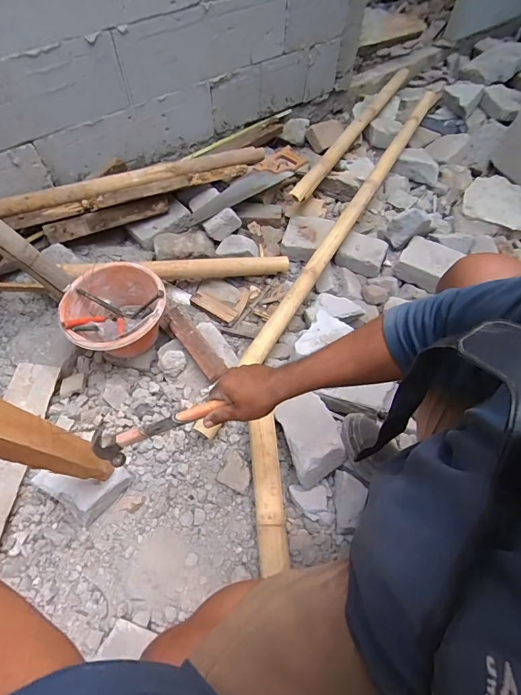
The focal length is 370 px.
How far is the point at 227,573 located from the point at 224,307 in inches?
26.40

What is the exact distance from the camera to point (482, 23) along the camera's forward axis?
170.6cm

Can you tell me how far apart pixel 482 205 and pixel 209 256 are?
960 millimetres

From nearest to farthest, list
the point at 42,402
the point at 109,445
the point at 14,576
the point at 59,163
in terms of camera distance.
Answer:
1. the point at 109,445
2. the point at 14,576
3. the point at 42,402
4. the point at 59,163

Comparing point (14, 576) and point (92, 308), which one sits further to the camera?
point (92, 308)

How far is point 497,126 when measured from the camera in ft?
5.046

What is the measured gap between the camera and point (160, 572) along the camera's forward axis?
2.436ft

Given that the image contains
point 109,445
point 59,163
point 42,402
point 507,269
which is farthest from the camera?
point 59,163

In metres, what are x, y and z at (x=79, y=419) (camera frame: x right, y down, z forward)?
(-0.453, 0.177, 0.941)

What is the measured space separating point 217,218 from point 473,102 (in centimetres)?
127.2

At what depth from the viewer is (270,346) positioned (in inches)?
37.78

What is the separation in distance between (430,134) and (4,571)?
6.316 ft

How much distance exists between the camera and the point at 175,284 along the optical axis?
1200 millimetres

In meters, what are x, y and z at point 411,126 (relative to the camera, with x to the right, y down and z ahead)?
(0.570, -0.838, 1.385)

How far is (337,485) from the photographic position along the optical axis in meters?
0.824

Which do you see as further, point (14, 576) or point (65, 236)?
point (65, 236)

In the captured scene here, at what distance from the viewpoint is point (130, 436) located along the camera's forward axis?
0.589m

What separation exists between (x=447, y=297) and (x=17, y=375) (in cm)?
96.6

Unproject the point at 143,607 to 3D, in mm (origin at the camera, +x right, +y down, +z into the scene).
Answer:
(-217, 479, 715)

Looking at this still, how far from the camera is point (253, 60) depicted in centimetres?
123.5

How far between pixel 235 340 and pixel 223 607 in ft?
2.343

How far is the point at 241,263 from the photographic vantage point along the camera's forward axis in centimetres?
115.0

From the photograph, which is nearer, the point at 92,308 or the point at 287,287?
the point at 92,308
